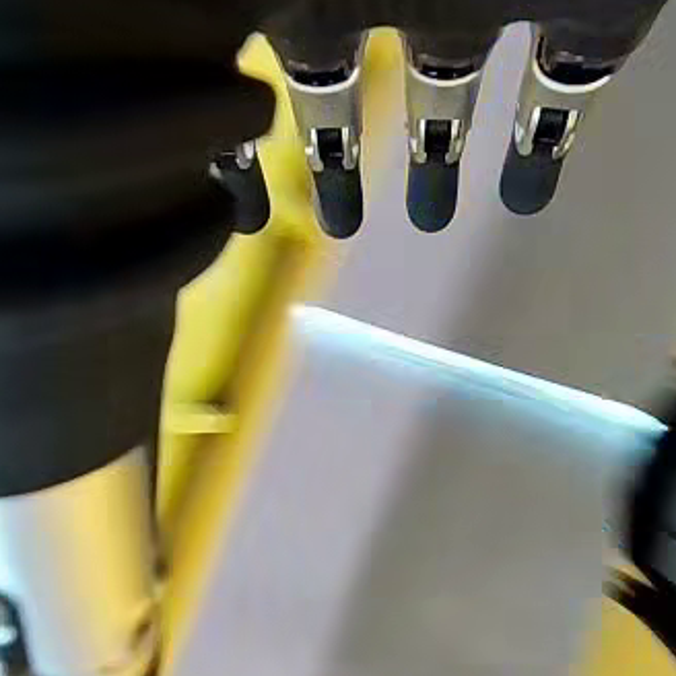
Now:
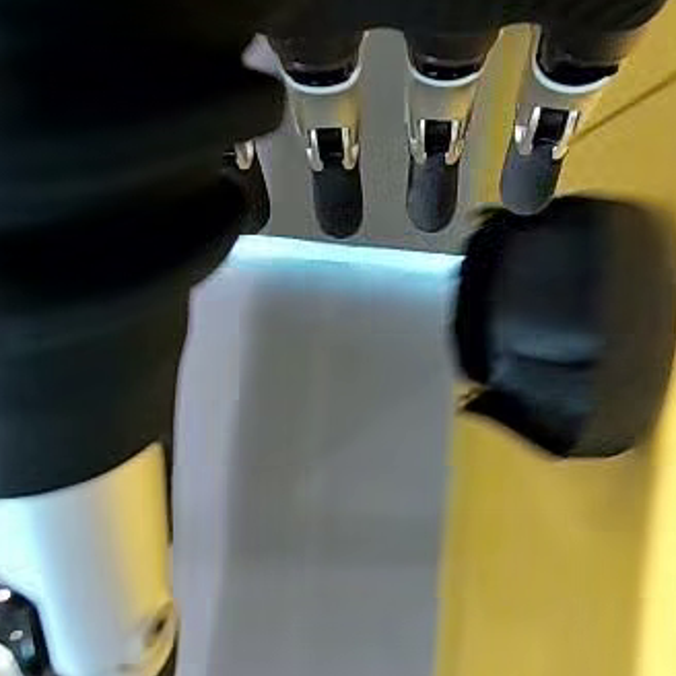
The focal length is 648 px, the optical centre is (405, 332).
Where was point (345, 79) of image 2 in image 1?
on the gripper
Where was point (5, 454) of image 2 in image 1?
on the gripper
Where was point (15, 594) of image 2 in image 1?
on the gripper
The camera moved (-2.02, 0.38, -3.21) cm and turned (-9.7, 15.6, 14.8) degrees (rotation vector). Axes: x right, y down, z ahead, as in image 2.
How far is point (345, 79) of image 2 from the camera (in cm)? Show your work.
Match in image 1: it moves with the camera, so can't triangulate
Depth by eye ≈ 14.5 cm
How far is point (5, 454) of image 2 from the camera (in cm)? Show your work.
Match in image 1: it moves with the camera, so can't triangulate
Depth by eye ≈ 7.0 cm
